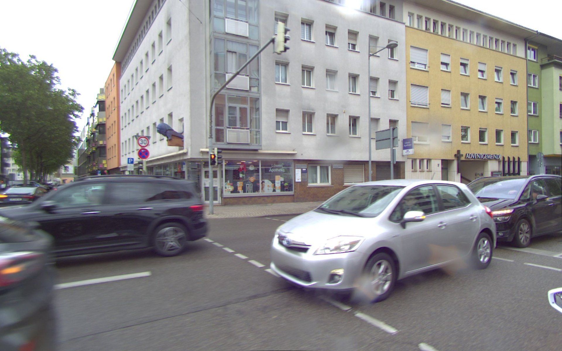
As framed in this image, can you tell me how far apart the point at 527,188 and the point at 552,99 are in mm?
33671

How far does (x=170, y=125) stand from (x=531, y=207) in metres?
17.7

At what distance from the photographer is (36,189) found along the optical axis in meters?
39.6

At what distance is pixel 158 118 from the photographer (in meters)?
20.4

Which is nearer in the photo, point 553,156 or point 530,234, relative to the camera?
point 530,234

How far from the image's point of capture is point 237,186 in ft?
57.9

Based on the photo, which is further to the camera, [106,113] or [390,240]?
[106,113]

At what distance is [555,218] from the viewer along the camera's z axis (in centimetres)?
738

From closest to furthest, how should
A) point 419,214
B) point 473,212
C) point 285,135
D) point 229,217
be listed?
point 419,214
point 473,212
point 229,217
point 285,135

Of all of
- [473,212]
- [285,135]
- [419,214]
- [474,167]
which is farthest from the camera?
[474,167]

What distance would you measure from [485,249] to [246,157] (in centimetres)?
1366

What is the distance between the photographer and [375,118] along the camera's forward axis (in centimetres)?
2173

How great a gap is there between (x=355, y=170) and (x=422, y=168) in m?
6.78

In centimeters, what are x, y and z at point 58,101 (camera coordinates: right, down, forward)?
(-3013, -980, 3861)

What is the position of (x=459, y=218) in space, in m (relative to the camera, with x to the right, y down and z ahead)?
(2.96, 0.65, 4.83)

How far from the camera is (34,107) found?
37153 millimetres

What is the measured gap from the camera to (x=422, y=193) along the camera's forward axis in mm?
4593

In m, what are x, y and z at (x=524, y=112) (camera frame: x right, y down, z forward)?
(25.28, -6.58, 30.23)

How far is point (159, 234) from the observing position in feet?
19.5

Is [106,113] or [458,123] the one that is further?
[106,113]

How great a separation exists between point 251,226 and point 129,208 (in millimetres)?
5941

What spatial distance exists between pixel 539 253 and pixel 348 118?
617 inches

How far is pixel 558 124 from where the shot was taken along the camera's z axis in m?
31.2
